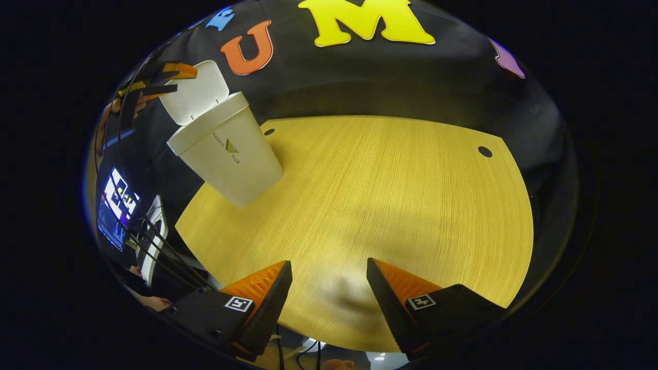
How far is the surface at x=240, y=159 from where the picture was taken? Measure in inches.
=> About 13 in
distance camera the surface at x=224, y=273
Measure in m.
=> About 0.30 m
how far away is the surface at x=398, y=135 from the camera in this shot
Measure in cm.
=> About 46 cm
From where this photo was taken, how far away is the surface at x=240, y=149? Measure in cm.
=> About 32 cm
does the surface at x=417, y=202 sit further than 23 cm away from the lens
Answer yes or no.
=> Yes
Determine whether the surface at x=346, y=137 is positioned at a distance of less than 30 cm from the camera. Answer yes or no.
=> No
